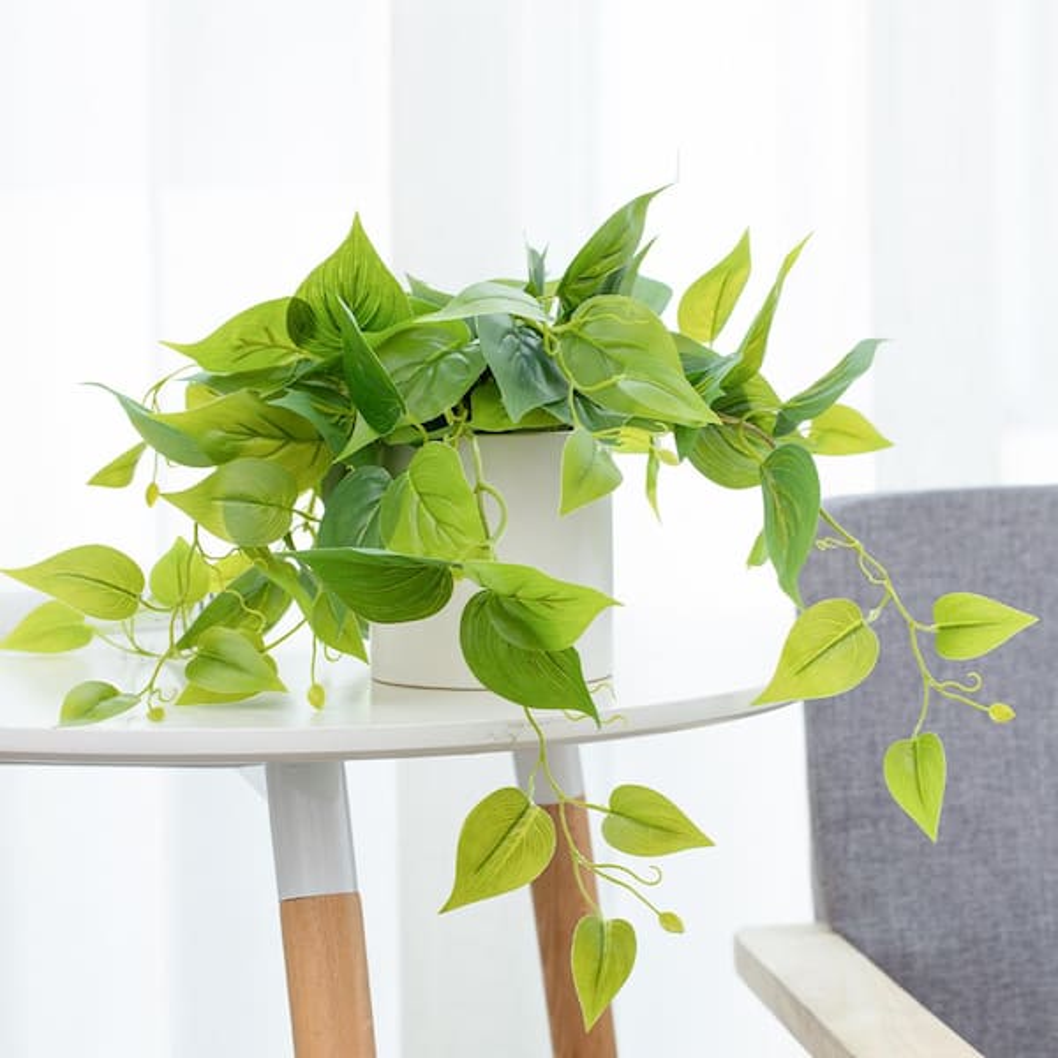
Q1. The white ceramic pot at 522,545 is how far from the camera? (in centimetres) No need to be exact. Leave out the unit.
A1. 129

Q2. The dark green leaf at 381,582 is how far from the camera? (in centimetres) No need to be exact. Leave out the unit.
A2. 112

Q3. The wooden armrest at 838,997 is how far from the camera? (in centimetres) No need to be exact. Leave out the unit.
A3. 148

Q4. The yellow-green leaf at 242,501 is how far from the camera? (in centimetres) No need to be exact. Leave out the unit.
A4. 121

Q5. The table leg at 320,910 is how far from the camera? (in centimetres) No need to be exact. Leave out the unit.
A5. 128

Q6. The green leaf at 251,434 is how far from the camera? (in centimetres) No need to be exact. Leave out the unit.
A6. 122

